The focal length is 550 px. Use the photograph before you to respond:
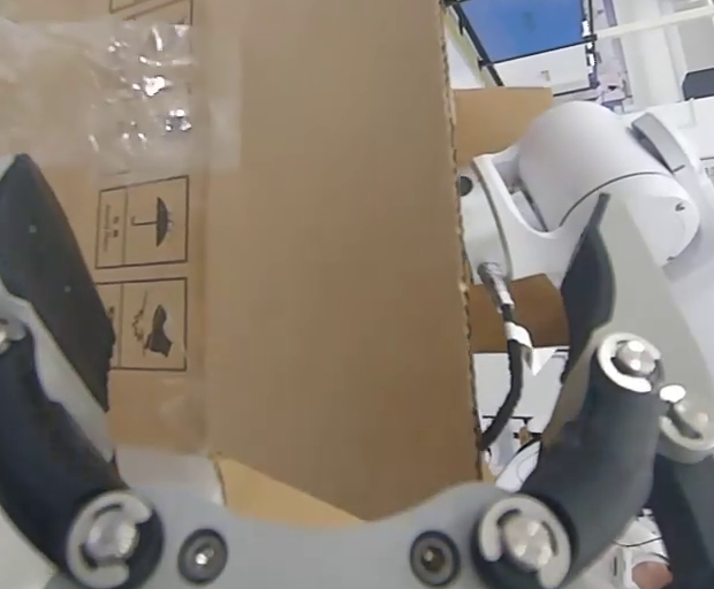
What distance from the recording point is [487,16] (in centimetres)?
401.0

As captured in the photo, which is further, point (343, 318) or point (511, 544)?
point (343, 318)

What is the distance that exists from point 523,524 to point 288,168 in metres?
0.114

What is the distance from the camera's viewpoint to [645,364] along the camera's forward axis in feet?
0.286

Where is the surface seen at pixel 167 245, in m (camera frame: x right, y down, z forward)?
(-0.071, -0.018, 0.204)

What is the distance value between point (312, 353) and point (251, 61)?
94 mm

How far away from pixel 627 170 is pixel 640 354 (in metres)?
0.248

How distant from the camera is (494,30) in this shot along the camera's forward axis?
4221 millimetres

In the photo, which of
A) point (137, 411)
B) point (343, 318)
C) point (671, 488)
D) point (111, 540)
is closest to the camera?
point (111, 540)

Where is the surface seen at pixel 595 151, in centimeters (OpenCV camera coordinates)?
(13.6, -8.0, 31.0)

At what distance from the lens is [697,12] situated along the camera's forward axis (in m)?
4.996

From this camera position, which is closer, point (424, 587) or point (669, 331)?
point (424, 587)

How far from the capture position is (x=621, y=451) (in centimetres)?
7.9

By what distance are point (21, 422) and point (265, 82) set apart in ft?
0.401

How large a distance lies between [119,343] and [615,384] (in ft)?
0.609

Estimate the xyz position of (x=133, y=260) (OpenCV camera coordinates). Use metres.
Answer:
(-0.088, -0.012, 0.214)

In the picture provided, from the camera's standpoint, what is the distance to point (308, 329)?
153 mm

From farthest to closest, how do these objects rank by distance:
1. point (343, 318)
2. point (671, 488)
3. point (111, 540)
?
point (343, 318) > point (671, 488) > point (111, 540)

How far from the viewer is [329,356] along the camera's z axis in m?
0.148

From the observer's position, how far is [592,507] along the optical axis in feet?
0.245

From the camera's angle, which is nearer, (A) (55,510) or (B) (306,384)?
(A) (55,510)

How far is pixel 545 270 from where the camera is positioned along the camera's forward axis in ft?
1.083

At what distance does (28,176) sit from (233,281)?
0.278 ft
